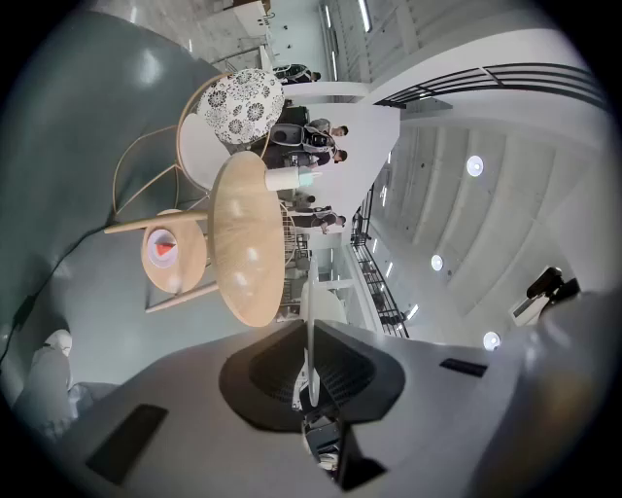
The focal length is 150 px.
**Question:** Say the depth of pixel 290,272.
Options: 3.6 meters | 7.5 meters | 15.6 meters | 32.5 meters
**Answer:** 3.6 meters

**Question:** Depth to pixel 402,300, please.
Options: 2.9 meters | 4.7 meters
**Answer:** 4.7 meters

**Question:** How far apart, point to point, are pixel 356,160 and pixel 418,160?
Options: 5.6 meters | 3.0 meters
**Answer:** 3.0 meters

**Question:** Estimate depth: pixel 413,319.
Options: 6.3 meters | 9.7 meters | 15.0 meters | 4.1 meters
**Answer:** 4.1 meters

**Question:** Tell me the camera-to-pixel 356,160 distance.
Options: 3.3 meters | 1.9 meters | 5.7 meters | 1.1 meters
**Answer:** 3.3 meters

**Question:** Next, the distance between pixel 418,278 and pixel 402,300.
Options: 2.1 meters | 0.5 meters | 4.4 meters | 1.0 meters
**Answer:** 1.0 meters

